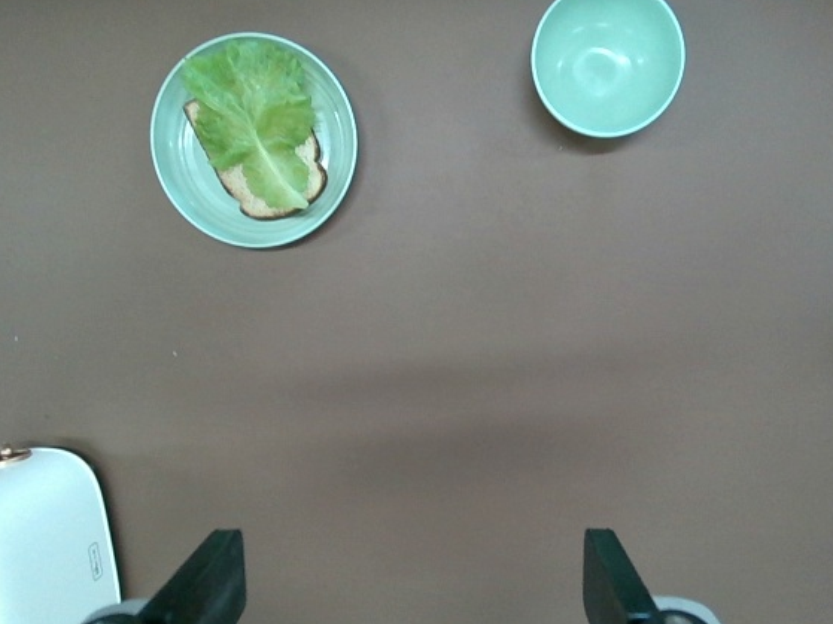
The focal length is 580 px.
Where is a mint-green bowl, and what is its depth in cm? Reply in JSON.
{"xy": [607, 57], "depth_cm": 54.2}
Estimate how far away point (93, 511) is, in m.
0.593
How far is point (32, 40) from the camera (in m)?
0.564
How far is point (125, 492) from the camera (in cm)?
62.3
